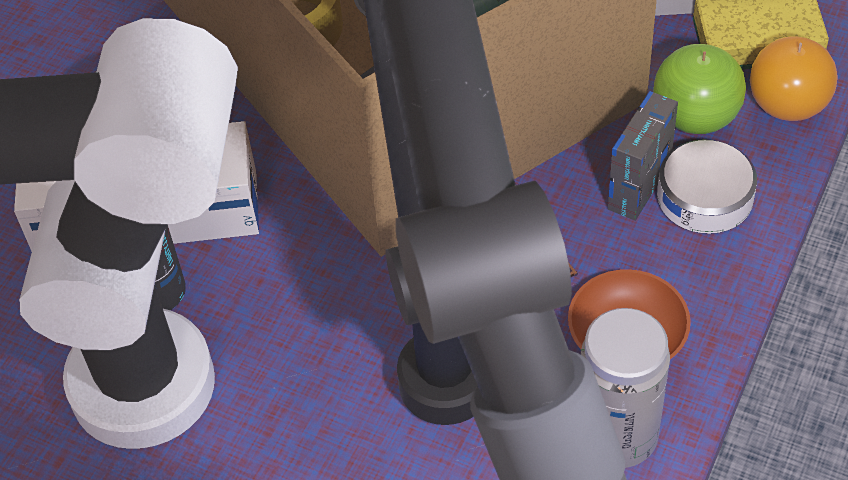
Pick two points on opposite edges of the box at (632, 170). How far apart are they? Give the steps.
Real span: about 11.1 cm
Endpoints: (615, 212), (664, 96)
Span in pixels = sqrt((664 - 615)^2 + (212 - 96)^2) = 126 px
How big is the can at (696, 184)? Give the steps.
Real span: about 8.3 cm
Endpoints: (659, 177), (754, 196)
Span in pixels = sqrt((754 - 659)^2 + (196 - 177)^2) = 97 px
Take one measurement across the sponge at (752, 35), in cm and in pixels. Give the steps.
Real span: about 12.0 cm
Endpoints: (696, 35), (826, 35)
Span in pixels = 826 - 696 = 130 px
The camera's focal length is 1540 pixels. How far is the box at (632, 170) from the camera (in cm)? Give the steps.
Distance from the camera = focal length * real span / span in pixels = 1540 * 11.1 / 126 = 135.7 cm
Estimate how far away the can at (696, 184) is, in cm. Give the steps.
Distance from the camera = focal length * real span / span in pixels = 1540 * 8.3 / 97 = 131.8 cm
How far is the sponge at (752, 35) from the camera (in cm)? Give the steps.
Distance from the camera = focal length * real span / span in pixels = 1540 * 12.0 / 130 = 142.2 cm
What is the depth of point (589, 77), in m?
1.359
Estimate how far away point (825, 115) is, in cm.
142.6
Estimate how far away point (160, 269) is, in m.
1.281
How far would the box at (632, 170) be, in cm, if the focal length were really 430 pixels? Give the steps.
Distance from the camera = focal length * real span / span in pixels = 430 * 11.1 / 126 = 37.9 cm
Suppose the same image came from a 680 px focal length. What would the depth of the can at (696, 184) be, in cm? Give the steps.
Distance from the camera = focal length * real span / span in pixels = 680 * 8.3 / 97 = 58.2 cm
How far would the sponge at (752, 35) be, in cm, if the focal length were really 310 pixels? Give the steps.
Distance from the camera = focal length * real span / span in pixels = 310 * 12.0 / 130 = 28.6 cm
